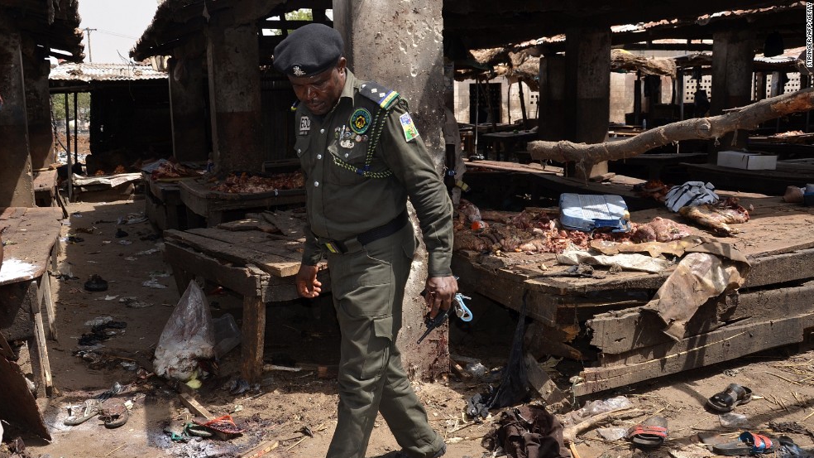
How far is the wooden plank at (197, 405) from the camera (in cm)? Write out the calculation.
Edges: (180, 393), (208, 419)
Actual size ≈ 24.8 cm
Size in the image = √((208 - 180)² + (419 - 393)²) = 38 px
Focal length ≈ 750 px
Depth = focal length × actual size / size in the image = 750 × 24.8 / 38 = 489.5 cm
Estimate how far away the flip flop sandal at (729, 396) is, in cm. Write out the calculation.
Edges: (709, 409), (748, 387)
Actual size ≈ 27.8 cm
Size in the image = √((748 - 709)² + (409 - 387)²) = 45 px
Depth = focal length × actual size / size in the image = 750 × 27.8 / 45 = 463.3 cm
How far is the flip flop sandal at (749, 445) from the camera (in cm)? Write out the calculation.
Edges: (712, 446), (778, 442)
Actual size ≈ 35.7 cm
Size in the image = √((778 - 712)² + (446 - 442)²) = 66 px
Depth = focal length × actual size / size in the image = 750 × 35.7 / 66 = 405.7 cm
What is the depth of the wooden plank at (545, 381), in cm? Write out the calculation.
Edges: (524, 354), (567, 404)
Actual size ≈ 40.6 cm
Size in the image = √((567 - 524)² + (404 - 354)²) = 66 px
Depth = focal length × actual size / size in the image = 750 × 40.6 / 66 = 461.4 cm
